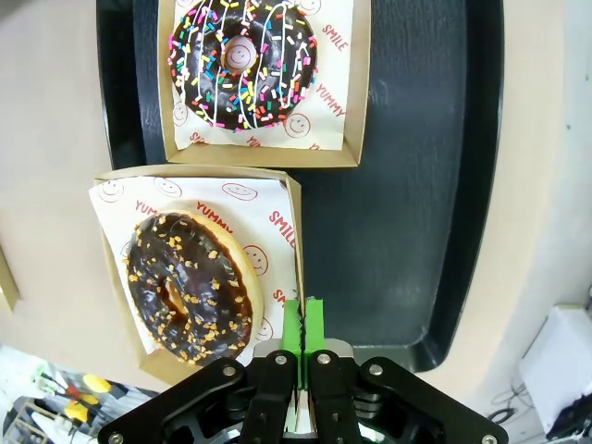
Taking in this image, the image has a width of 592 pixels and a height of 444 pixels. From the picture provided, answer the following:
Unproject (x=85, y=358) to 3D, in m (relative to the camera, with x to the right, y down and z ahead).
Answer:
(-0.313, 0.191, 0.402)

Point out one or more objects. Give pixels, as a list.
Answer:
- chocolate donut box [160, 362]

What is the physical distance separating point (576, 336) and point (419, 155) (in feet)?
5.177

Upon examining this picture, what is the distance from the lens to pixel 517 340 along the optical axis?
1.409 metres

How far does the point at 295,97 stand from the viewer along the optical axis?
0.628 feet

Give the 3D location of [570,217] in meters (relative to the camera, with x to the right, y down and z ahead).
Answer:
(1.146, -0.048, 1.070)

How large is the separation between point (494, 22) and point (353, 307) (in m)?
0.265

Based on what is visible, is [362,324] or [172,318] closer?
[172,318]

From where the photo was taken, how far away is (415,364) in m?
0.309

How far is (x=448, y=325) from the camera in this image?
0.928 feet

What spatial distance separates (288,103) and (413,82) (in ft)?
0.310

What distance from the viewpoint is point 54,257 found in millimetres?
320

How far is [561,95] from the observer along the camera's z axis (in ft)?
0.661

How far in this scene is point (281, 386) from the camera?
8.8cm

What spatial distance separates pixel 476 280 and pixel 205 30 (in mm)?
305

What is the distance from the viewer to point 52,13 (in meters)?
0.199

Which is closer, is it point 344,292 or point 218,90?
point 218,90

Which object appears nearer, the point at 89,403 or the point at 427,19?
the point at 427,19
